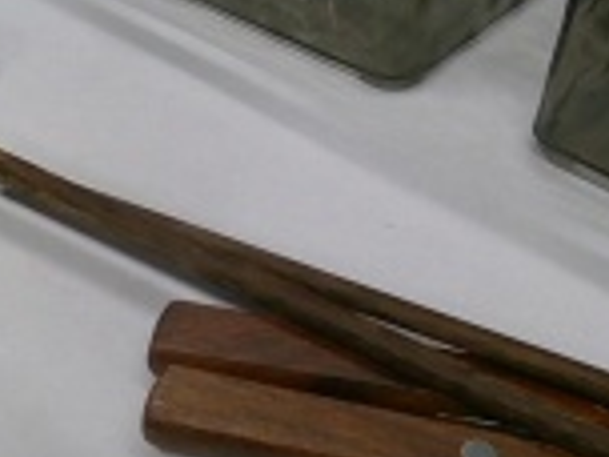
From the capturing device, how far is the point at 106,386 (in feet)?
0.569

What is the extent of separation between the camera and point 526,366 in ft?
0.548

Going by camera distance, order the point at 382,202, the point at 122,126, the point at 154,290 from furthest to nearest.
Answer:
the point at 122,126 > the point at 382,202 > the point at 154,290

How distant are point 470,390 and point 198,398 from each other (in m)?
0.051

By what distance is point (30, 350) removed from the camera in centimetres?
17.9

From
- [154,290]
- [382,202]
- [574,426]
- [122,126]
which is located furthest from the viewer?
[122,126]

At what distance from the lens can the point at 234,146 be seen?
0.232 meters

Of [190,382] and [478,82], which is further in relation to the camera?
[478,82]

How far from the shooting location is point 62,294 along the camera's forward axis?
0.629ft

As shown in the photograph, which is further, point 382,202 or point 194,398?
point 382,202

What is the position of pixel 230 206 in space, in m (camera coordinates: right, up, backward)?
(-0.019, 0.005, -0.215)

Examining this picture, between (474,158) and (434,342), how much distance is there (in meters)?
0.070

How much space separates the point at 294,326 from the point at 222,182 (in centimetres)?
5.9

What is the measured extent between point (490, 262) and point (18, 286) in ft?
0.353

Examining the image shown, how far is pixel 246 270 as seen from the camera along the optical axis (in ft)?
0.600

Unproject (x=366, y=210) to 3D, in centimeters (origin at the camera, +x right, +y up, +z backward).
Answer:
(1.4, 0.4, -21.4)

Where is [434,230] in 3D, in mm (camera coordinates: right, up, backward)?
(30, -1, -210)

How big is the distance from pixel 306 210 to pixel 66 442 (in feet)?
0.271

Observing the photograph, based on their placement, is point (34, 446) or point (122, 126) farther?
point (122, 126)

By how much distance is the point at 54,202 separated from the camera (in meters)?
0.205

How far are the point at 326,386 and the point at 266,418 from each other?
0.048ft

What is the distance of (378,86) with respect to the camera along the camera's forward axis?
9.95 inches

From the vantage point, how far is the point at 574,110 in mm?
218
